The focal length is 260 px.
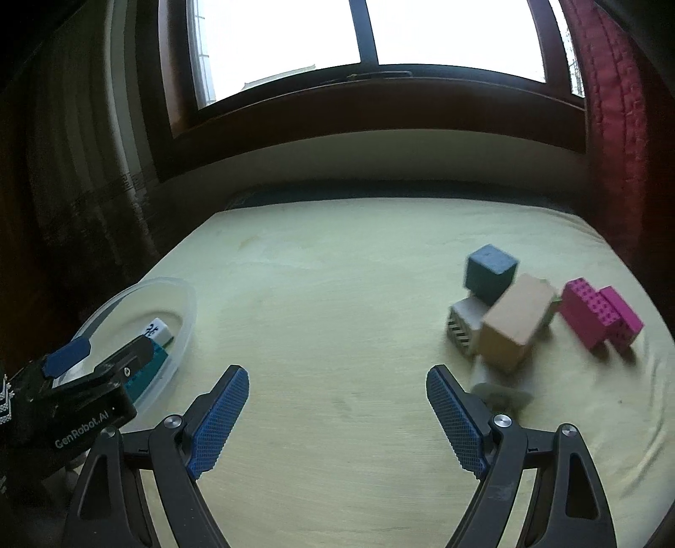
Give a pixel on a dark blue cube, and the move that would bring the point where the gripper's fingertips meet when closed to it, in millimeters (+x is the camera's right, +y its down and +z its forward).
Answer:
(492,270), offset (100, -55, 23)

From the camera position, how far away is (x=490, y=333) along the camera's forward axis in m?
0.125

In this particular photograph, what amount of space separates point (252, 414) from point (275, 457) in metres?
0.035

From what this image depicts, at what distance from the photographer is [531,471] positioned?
9.6cm

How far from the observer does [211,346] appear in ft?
0.677

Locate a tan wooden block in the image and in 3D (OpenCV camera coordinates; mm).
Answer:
(517, 323), at (97, 13, 119)

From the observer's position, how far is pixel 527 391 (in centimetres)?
11.7

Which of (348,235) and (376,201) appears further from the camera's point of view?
(376,201)

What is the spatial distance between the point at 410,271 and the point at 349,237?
0.104 meters

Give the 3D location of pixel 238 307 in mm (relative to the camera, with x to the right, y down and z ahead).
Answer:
(-99, 8, 245)

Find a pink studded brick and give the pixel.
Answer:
(599, 314)

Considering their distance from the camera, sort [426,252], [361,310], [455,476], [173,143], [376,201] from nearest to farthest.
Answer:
[455,476], [361,310], [426,252], [376,201], [173,143]

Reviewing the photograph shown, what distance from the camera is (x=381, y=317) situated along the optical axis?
0.663ft

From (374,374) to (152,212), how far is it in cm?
76.4

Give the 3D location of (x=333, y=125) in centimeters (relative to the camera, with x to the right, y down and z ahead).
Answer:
(-1.1, -35.6, 45.5)

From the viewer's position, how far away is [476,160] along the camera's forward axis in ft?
1.432

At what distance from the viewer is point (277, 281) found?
268mm

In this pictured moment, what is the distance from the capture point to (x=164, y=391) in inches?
6.75

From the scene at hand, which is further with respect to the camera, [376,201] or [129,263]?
[129,263]

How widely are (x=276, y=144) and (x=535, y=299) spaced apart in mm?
568
